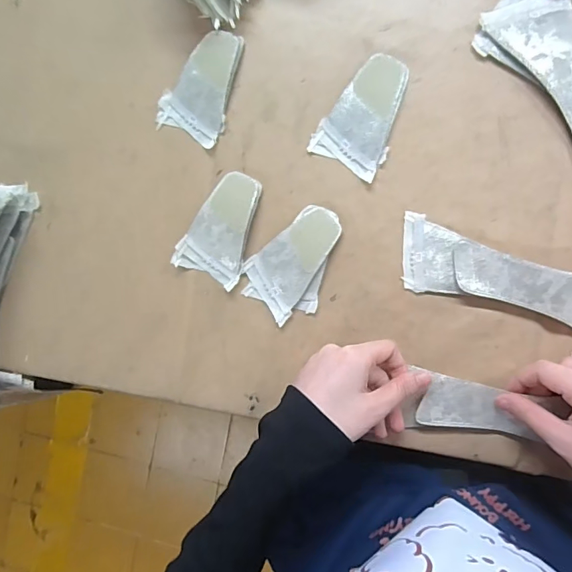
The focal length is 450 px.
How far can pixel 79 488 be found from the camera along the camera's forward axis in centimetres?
118.6

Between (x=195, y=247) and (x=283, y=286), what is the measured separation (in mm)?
87

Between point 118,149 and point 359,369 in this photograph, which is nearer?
point 359,369

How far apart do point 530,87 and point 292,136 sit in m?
0.196

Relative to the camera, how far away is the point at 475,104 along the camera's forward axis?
363 millimetres

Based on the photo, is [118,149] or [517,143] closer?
[517,143]

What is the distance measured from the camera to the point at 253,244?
394 mm

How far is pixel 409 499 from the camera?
34.3cm

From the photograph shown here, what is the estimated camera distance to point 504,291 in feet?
1.136

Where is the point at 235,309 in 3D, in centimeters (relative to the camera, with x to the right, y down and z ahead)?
(-4.5, 2.1, 40.0)

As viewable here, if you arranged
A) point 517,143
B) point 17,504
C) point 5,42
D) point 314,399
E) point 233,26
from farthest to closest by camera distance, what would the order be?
point 17,504 → point 5,42 → point 233,26 → point 517,143 → point 314,399

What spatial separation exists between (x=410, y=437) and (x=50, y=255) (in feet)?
1.199

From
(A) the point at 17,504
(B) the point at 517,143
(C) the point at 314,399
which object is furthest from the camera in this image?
(A) the point at 17,504

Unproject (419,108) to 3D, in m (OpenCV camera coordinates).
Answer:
(0.112, -0.148, 0.371)

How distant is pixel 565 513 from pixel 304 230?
330mm

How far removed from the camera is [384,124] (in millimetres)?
370

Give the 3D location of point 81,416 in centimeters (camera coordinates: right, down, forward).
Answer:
(-52.7, 33.7, 117.4)

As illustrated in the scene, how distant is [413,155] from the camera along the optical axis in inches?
14.62

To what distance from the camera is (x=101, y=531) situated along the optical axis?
1.197 metres

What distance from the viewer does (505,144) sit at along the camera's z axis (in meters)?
0.358

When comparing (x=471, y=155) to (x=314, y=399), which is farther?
(x=471, y=155)

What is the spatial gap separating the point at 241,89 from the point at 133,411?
3.213 feet

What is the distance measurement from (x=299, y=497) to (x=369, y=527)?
0.085 m
